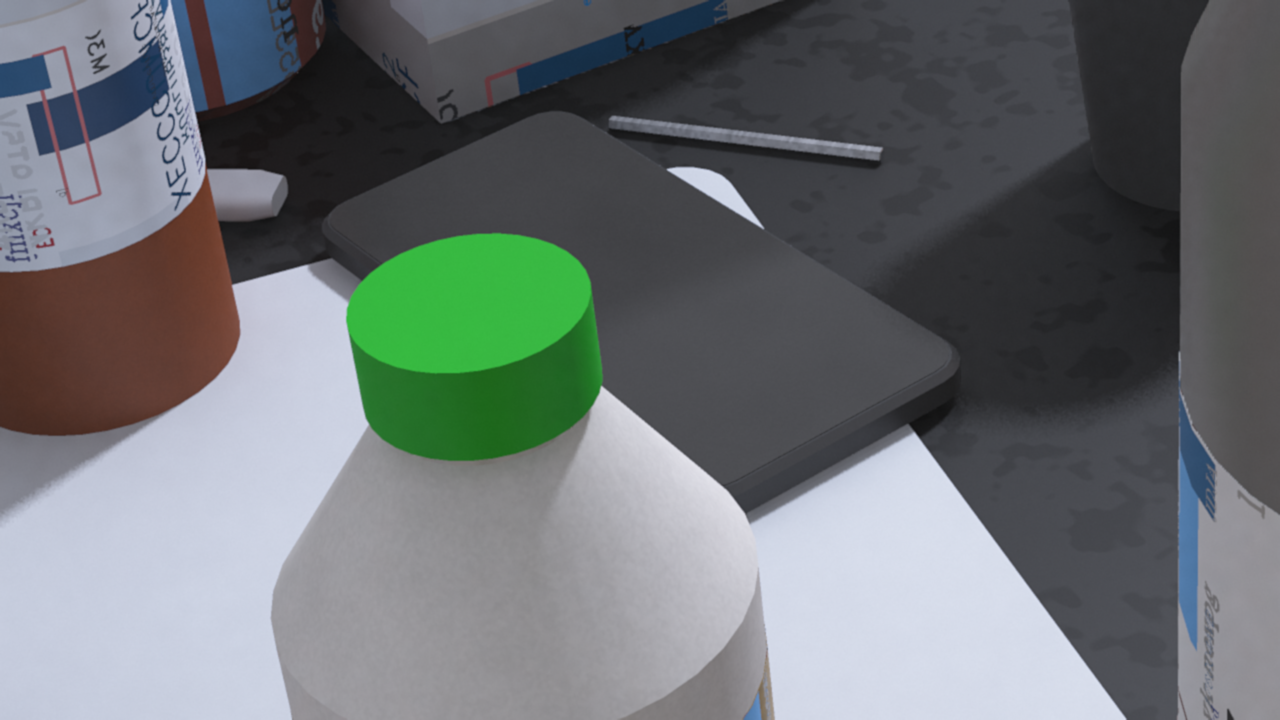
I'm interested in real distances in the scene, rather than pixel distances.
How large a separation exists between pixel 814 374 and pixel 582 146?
0.343ft

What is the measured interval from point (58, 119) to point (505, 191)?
116 millimetres

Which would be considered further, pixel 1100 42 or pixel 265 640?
pixel 1100 42

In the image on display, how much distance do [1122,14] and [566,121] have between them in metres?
0.132

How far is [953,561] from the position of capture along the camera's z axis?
53.1 centimetres

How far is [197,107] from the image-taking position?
0.685m

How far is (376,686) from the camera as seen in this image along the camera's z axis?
0.360 metres

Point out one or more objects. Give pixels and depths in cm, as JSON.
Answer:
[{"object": "phone", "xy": [677, 301], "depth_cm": 59.4}]

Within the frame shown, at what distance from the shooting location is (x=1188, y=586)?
0.325 meters

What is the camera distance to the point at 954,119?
660 millimetres

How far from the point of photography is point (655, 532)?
0.364 meters

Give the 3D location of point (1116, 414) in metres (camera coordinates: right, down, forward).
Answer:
(0.092, 0.010, 0.564)

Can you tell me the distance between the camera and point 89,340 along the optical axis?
579 mm

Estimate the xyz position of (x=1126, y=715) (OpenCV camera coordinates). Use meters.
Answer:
(0.082, 0.060, 0.496)

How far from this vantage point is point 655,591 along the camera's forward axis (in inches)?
14.23

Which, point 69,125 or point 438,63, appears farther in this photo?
point 438,63

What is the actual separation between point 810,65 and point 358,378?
345 mm

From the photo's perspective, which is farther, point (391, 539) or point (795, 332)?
point (795, 332)
